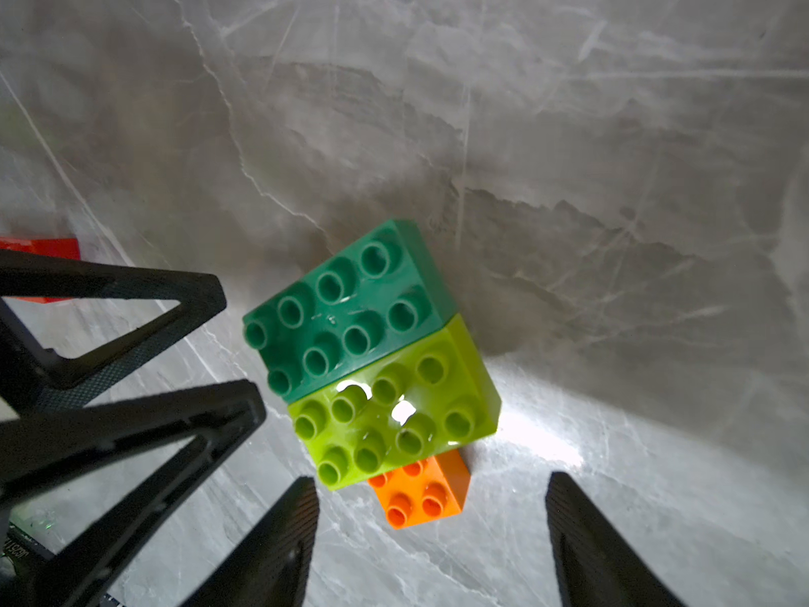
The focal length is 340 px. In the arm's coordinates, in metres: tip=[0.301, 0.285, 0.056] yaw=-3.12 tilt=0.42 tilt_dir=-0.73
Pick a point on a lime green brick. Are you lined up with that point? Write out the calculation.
Lime green brick: pixel (413, 405)
Going straight down, the gripper lands at: (460, 413)
Gap right in the picture ≈ -0.007 m
Gap up in the picture ≈ 0.020 m
Picture right, in the arm's axes = (cos(yaw), sin(yaw)) = (cos(-3.12), sin(-3.12)) = (-1.000, -0.022)
Picture up, in the arm's axes = (-sin(yaw), cos(yaw)) = (0.022, -1.000)
Move = gap right × picture right + gap up × picture up = -0.007 × (-1.000, -0.022) + 0.020 × (0.022, -1.000) = (0.007, -0.020) m
Target = tip + move = (0.301, 0.285) + (0.007, -0.020) = (0.308, 0.265) m
Distance to move = √(0.007² + (-0.020)²) = 0.021 m
Lined up (within 0.02 m)? 0.021 ≥ 0.02, so no
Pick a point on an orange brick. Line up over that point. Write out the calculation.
Orange brick: pixel (423, 489)
Going straight down, the gripper lands at: (460, 413)
Gap right in the picture ≈ -0.009 m
Gap up in the picture ≈ -0.021 m
Picture right, in the arm's axes = (cos(yaw), sin(yaw)) = (cos(-3.12), sin(-3.12)) = (-1.000, -0.022)
Picture up, in the arm's axes = (-sin(yaw), cos(yaw)) = (0.022, -1.000)
Move = gap right × picture right + gap up × picture up = -0.009 × (-1.000, -0.022) + (-0.021) × (0.022, -1.000) = (0.009, 0.021) m
Target = tip + move = (0.301, 0.285) + (0.009, 0.021) = (0.310, 0.306) m
Distance to move = √(0.009² + 0.021²) = 0.023 m
Lined up to begin with (within 0.02 m)? 0.023 ≥ 0.02, so no
